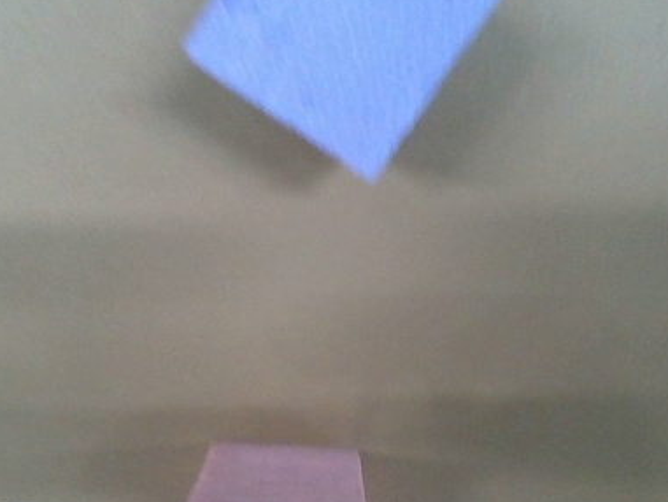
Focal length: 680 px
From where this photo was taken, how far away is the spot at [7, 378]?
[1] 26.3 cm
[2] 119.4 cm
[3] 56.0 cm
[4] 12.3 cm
1
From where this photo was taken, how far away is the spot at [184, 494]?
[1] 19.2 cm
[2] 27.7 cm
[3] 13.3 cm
2
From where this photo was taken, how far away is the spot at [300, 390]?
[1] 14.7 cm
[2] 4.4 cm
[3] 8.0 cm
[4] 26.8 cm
4
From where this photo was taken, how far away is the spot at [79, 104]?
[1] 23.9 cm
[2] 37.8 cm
1
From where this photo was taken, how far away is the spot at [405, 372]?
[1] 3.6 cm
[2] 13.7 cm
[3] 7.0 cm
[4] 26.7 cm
4
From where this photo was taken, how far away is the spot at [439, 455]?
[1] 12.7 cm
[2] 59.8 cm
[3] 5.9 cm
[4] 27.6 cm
4
